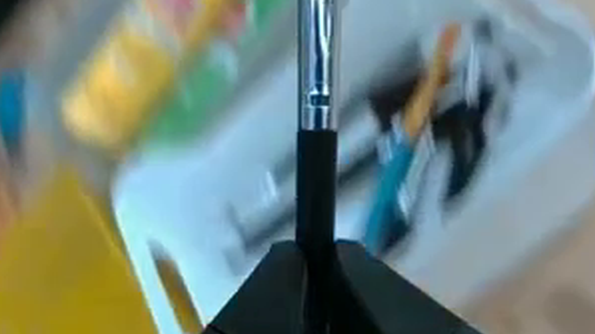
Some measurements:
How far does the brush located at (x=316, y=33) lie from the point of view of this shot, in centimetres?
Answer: Estimated at 10.0cm.
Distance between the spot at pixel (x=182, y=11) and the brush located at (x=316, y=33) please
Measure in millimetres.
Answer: Roughly 274mm.
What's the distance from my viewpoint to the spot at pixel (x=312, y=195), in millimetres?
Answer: Estimated at 102mm.
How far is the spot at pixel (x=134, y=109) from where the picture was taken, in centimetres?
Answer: 35.9cm, roughly.
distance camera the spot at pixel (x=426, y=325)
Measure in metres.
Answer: About 0.076m from the camera.
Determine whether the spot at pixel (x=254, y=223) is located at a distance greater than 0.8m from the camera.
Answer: no
